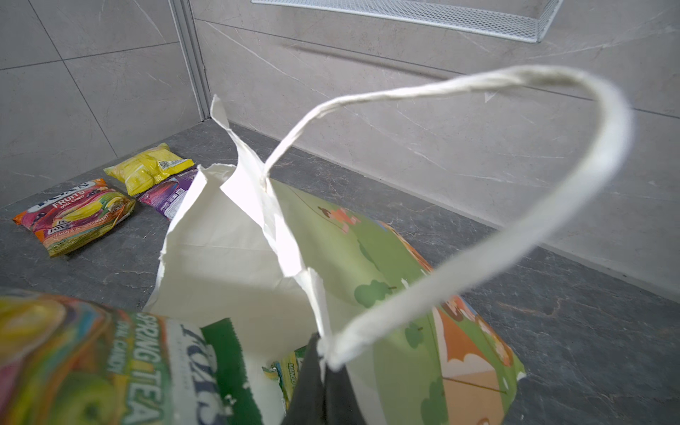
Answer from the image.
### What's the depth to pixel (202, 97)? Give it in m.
About 0.752 metres

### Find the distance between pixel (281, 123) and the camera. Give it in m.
About 0.664 metres

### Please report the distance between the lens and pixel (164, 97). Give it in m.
About 0.674 metres

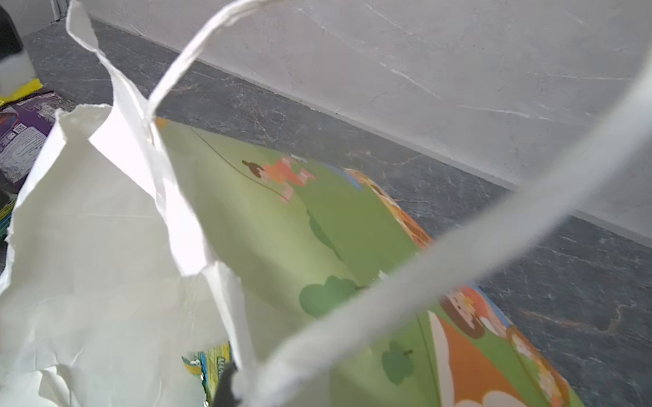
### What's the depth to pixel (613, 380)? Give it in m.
About 0.386 metres

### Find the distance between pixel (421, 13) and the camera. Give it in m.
About 0.468 metres

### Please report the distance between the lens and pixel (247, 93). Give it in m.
About 0.554 metres

